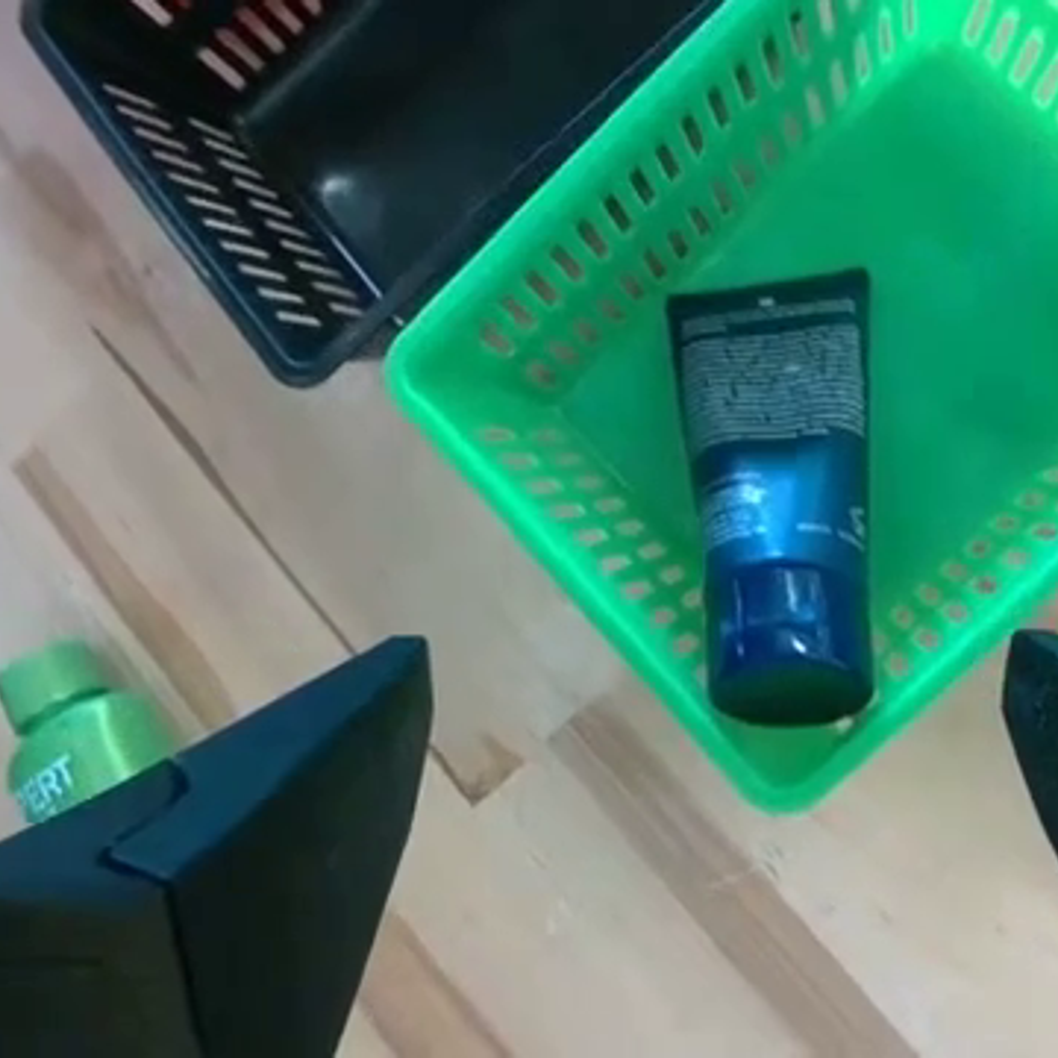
Would you mind estimating how wide the dark blue-black tube at (x=768, y=339) is?
(1) 49 millimetres
(2) 31 millimetres
(3) 19 millimetres
2
Work out how far the black basket at (x=333, y=133) is from the dark blue-black tube at (x=768, y=339).
(1) 279 millimetres
(2) 601 millimetres
(3) 130 millimetres
3
For this image, determine the depth of the black basket at (x=333, y=133).
(1) 244 millimetres
(2) 344 millimetres
1
